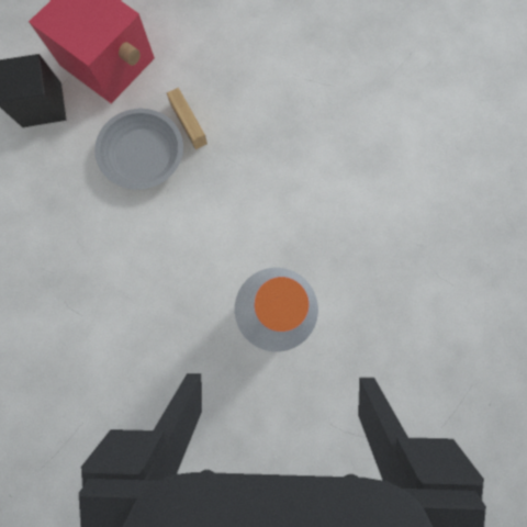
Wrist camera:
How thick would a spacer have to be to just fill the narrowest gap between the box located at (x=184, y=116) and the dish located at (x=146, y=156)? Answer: approx. 6 millimetres
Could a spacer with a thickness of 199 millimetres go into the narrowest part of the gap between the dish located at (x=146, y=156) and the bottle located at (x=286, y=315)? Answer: no
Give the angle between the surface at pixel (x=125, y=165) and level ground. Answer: approx. 2°
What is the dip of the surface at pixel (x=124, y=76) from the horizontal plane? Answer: approx. 90°
